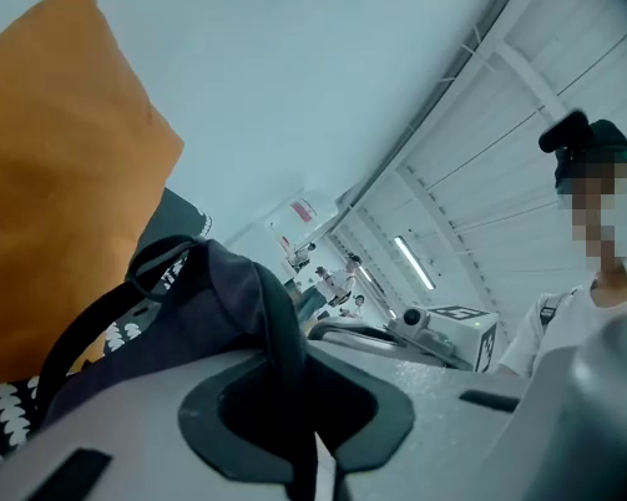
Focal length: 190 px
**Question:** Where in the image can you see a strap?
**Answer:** (286, 345)

